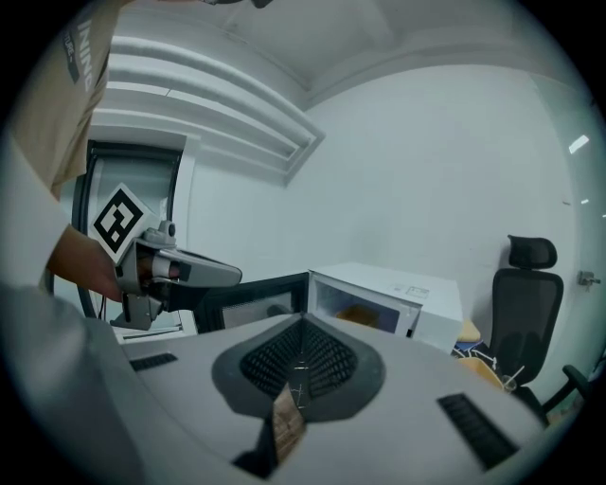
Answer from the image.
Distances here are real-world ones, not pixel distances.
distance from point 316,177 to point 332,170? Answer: Approximately 170 millimetres.
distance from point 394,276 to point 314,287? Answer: Approximately 266 millimetres.
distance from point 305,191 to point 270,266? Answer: Approximately 812 millimetres.
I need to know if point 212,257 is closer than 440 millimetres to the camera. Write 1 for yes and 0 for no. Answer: 0
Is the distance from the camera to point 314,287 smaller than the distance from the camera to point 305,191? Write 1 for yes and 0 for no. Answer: 1
